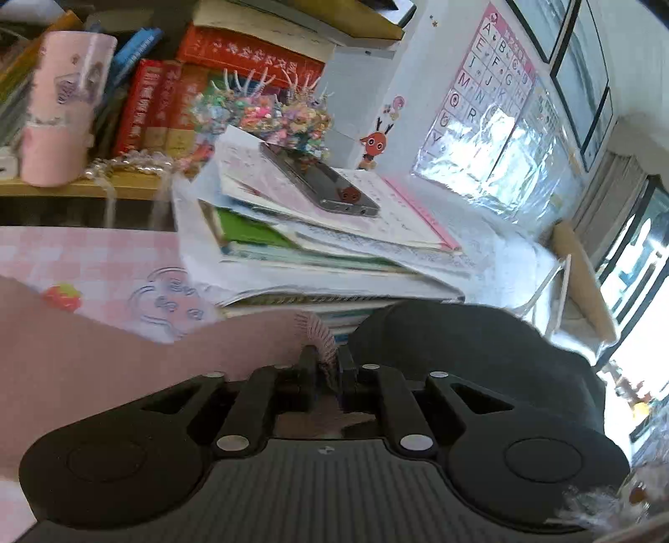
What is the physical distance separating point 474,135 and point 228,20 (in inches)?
37.98

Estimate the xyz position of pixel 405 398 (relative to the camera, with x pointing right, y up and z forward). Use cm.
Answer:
(2.1, -3.0, 7.4)

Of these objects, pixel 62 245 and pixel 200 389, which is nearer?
pixel 200 389

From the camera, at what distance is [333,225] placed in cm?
23.2

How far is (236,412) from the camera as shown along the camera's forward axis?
6.6 cm

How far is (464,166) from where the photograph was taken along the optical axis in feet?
3.385

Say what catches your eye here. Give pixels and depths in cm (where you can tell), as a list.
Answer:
- pink cup [63,105]
- phone [318,180]: 28.7 cm

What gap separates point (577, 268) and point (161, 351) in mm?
2593

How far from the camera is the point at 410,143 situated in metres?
0.845

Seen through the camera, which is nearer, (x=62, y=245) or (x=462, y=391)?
(x=462, y=391)

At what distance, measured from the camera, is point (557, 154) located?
1.341 meters

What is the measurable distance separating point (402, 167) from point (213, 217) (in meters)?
0.813

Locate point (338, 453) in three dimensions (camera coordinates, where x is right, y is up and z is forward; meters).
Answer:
(0.003, -0.035, 0.056)

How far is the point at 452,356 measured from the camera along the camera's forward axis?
190 millimetres

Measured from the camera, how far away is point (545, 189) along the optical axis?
60.15 inches

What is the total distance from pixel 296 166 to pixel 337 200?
0.080 m

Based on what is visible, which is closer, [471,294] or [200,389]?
[200,389]

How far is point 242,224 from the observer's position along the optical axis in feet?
0.646
